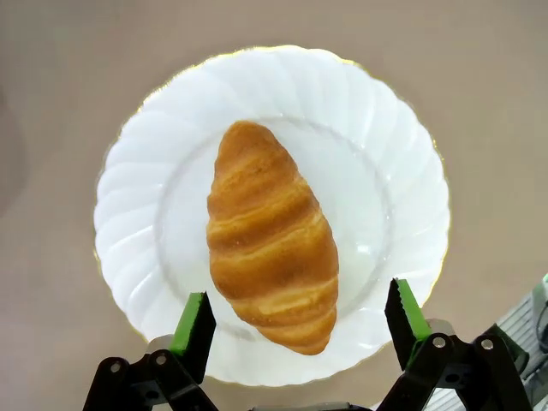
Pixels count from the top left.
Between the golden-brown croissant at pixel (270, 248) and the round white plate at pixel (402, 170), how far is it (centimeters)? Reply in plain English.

It comes to 9.4 centimetres.

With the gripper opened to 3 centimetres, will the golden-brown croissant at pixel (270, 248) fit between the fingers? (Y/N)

N

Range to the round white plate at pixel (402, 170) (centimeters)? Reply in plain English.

That's 17.5 centimetres.

